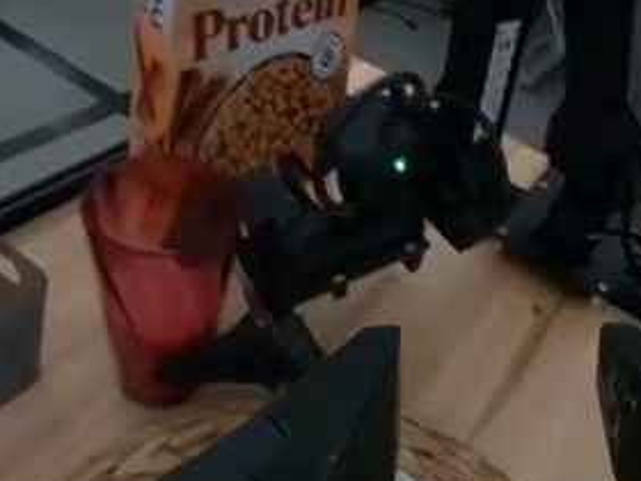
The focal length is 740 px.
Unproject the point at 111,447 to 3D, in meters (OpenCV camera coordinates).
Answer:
(-0.127, 0.129, 0.488)

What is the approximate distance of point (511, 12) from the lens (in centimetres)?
44.9

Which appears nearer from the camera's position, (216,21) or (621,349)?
(621,349)

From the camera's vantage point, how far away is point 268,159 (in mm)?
674

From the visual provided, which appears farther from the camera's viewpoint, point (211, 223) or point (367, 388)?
point (211, 223)

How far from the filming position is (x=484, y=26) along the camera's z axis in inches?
18.12

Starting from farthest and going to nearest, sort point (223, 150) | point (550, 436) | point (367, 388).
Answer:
point (223, 150), point (550, 436), point (367, 388)

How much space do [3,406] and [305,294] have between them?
0.205 m

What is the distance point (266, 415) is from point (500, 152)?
0.465 meters

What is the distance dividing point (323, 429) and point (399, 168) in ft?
1.336

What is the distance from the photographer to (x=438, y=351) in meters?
0.603

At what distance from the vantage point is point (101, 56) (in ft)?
8.536

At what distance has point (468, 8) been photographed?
464mm

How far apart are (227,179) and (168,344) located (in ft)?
0.362

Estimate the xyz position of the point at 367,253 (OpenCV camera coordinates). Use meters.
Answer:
(0.033, 0.008, 0.504)

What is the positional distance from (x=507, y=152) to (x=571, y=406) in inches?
14.09

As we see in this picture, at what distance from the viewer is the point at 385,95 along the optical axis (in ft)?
1.581

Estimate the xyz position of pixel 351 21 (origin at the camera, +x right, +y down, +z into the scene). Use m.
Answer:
(0.029, -0.193, 0.658)

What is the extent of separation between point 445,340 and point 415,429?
105 millimetres

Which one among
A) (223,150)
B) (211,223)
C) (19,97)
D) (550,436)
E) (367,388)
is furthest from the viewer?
(19,97)

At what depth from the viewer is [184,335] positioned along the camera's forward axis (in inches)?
19.22

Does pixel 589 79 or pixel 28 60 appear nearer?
pixel 589 79

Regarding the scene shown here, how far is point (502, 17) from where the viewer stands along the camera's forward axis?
45.1 centimetres
